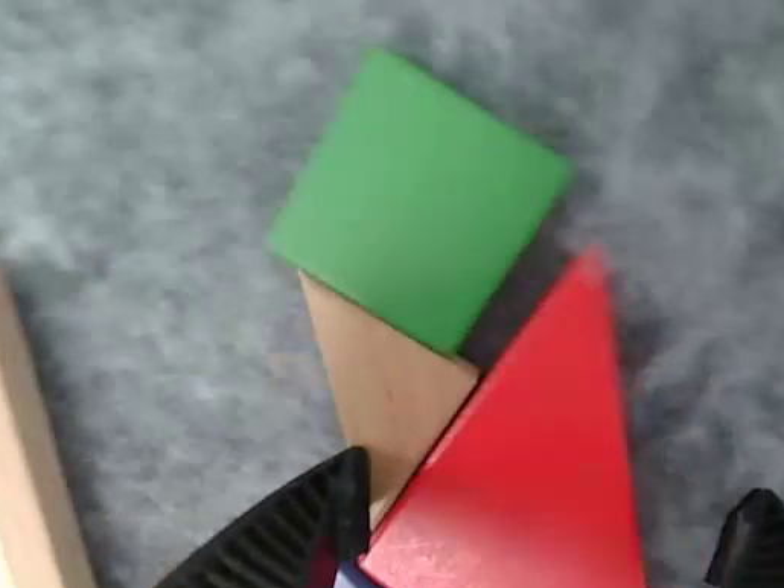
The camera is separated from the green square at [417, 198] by 4.2 in.
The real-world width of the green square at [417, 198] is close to 1.4 in.
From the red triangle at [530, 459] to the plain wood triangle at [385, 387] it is 1.1 in.
